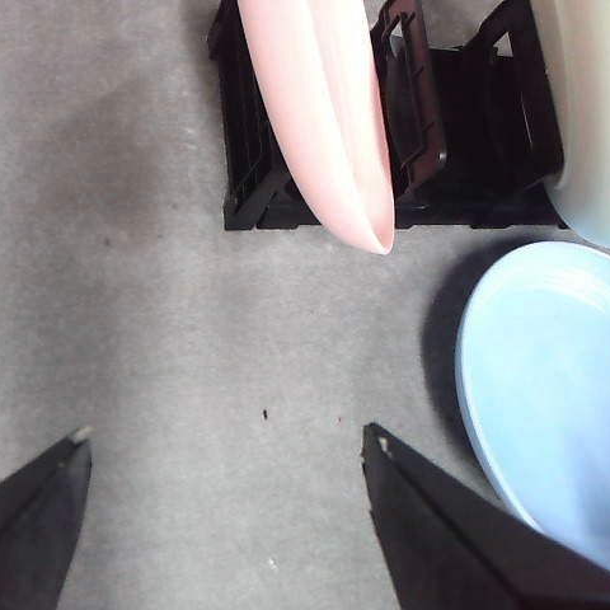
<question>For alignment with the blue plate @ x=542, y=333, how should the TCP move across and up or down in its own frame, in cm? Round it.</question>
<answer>right: 19 centimeters; down: 7 centimeters</answer>
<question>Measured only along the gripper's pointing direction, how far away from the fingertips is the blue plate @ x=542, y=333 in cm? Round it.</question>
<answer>around 23 centimeters</answer>
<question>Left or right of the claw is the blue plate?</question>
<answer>right</answer>
